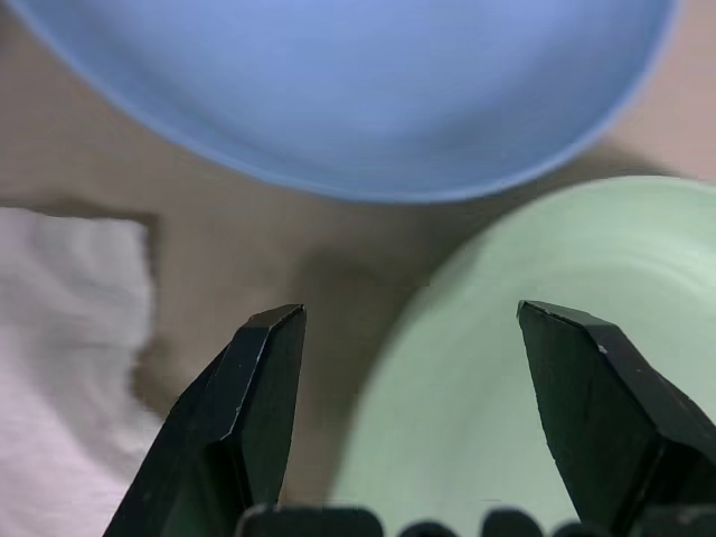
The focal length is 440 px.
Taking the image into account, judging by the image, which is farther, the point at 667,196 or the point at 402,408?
the point at 667,196

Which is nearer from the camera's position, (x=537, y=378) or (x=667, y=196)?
(x=537, y=378)

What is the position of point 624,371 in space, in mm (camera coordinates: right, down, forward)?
(44, 17, 70)

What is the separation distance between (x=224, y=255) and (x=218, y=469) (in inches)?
2.63

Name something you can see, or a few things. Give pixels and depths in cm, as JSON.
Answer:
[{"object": "green plate", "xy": [476, 386], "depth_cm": 13.0}]

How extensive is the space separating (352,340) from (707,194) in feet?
0.449

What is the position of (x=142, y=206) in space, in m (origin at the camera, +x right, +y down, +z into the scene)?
(-0.054, -0.016, 0.113)

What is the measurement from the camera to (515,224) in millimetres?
134

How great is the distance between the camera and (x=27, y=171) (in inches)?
4.20

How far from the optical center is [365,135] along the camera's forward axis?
0.127 metres

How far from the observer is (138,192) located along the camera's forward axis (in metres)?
0.113

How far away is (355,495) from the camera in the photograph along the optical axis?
11.4 cm

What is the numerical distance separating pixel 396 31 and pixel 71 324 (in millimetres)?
122

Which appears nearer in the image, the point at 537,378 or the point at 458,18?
the point at 537,378

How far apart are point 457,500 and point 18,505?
0.108 metres

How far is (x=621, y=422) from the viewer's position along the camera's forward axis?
67mm

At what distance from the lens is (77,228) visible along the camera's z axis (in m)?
0.108

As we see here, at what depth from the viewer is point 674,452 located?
61 millimetres
